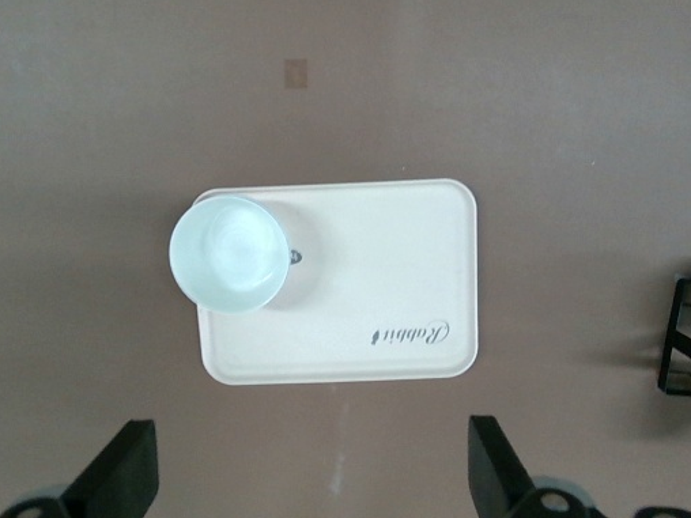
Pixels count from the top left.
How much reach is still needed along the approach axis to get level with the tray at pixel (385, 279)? 412 mm
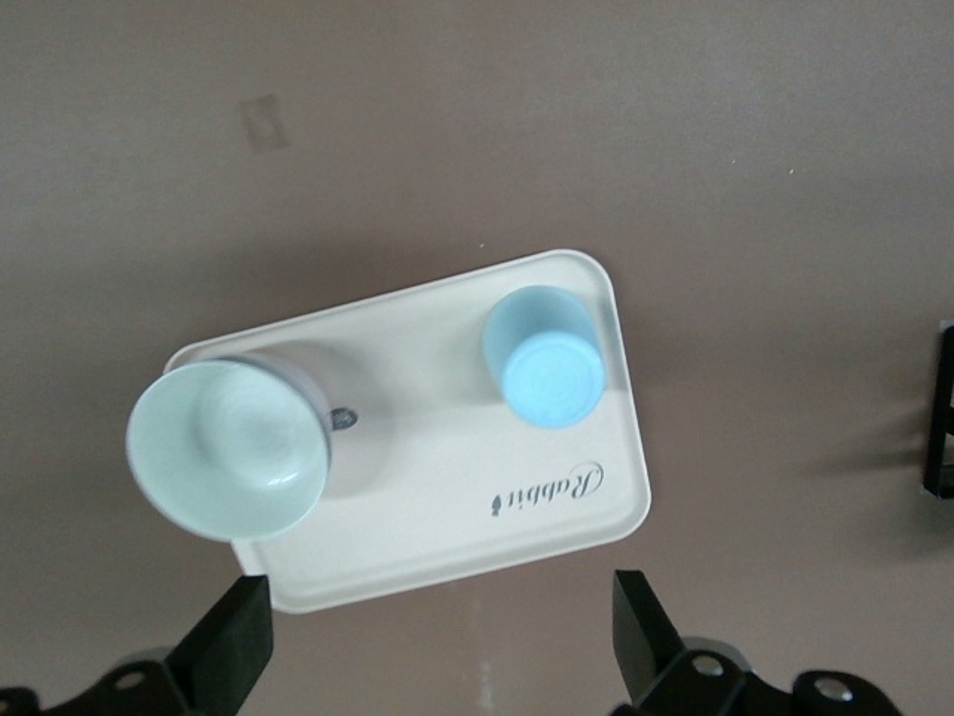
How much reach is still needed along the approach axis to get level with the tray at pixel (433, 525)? 261 mm
